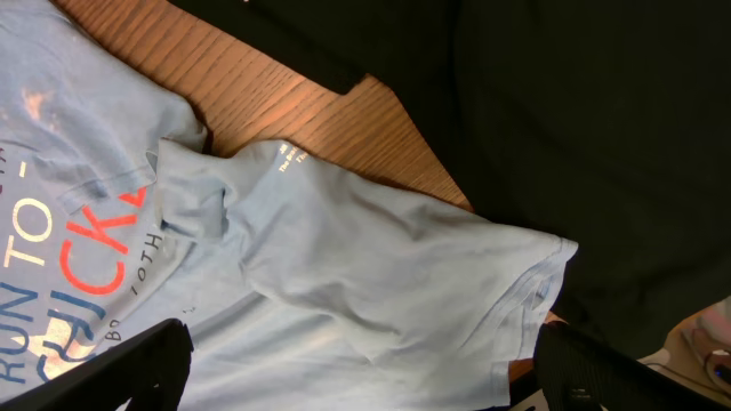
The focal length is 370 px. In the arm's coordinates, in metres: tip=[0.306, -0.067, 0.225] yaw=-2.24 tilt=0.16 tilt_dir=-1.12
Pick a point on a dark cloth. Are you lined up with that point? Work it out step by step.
Dark cloth: at (564, 95)
Going straight down, the gripper lands at: (345, 168)
Error right in the image ≈ 0.181 m
Error up in the image ≈ 0.061 m
Image right, in the arm's axes = (cos(yaw), sin(yaw)) = (cos(-2.24), sin(-2.24)) = (-0.620, -0.784)
Image up, in the arm's axes = (-sin(yaw), cos(yaw)) = (0.784, -0.620)
Move = error right × image right + error up × image up = 0.181 × (-0.620, -0.784) + 0.061 × (0.784, -0.620) = (-0.064, -0.180) m
Goal = tip + move = (0.306, -0.067) + (-0.064, -0.180) = (0.242, -0.247) m
Length of the move = √((-0.064)² + (-0.180)²) = 0.191 m
Lined up (within 0.02 m)? 0.191 ≥ 0.02, so no
